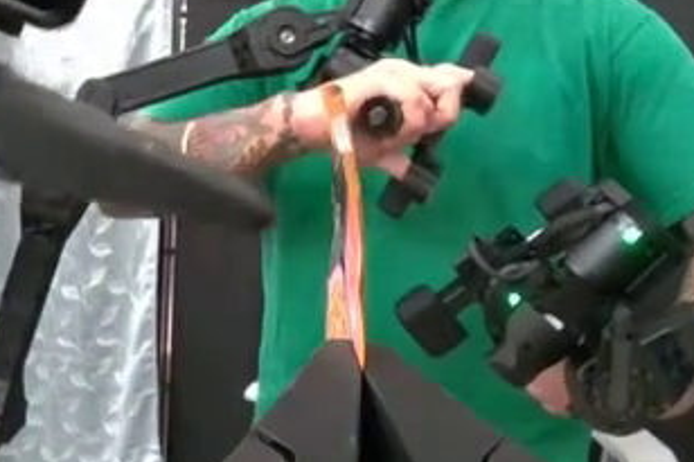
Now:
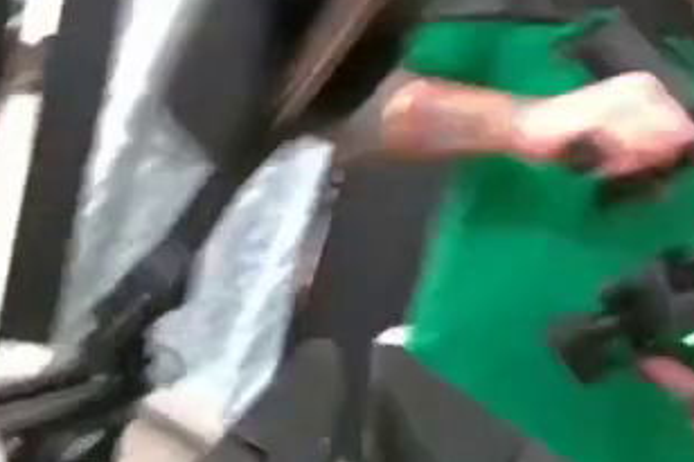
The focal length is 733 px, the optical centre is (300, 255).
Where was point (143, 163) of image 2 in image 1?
out of view
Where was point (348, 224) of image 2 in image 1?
[189, 287]
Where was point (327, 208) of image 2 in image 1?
[167, 277]
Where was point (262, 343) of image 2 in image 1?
[140, 426]
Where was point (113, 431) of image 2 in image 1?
out of view
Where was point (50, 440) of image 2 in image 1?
out of view
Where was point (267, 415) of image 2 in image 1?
on the gripper
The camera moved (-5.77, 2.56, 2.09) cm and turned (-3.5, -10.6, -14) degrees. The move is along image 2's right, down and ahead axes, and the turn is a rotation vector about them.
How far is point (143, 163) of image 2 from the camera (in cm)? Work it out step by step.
Same point in image 1: out of view, so can't triangulate
Estimated depth ~ 252.9 cm
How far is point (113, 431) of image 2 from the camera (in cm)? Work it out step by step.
Same point in image 1: out of view, so can't triangulate
Estimated depth ~ 77.5 cm
